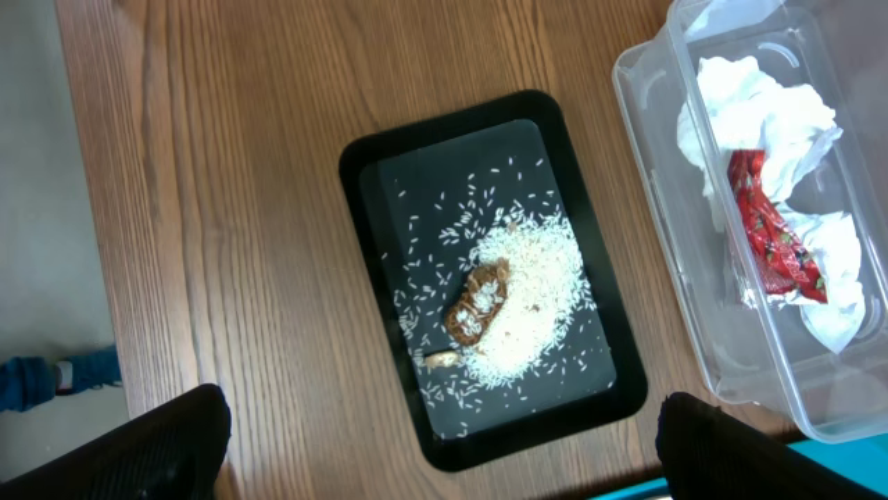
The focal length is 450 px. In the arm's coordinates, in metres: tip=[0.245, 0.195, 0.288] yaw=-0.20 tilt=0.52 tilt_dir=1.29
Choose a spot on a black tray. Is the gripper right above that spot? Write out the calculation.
Black tray: pixel (408, 164)
Going straight down, the gripper lands at: (429, 313)
Gap right in the image ≈ -0.019 m
Gap up in the image ≈ 0.129 m
Image right, in the arm's axes = (cos(yaw), sin(yaw)) = (cos(-0.20), sin(-0.20)) = (0.980, -0.199)
Image up, in the arm's axes = (-sin(yaw), cos(yaw)) = (0.199, 0.980)
Move = gap right · image right + gap up · image up = -0.019 · (0.980, -0.199) + 0.129 · (0.199, 0.980) = (0.007, 0.130) m
New position = tip + move = (0.245, 0.195) + (0.007, 0.130) = (0.252, 0.325) m
Distance to move = √(0.007² + 0.130²) = 0.130 m
Lined up (within 0.02 m)? 0.130 ≥ 0.02, so no
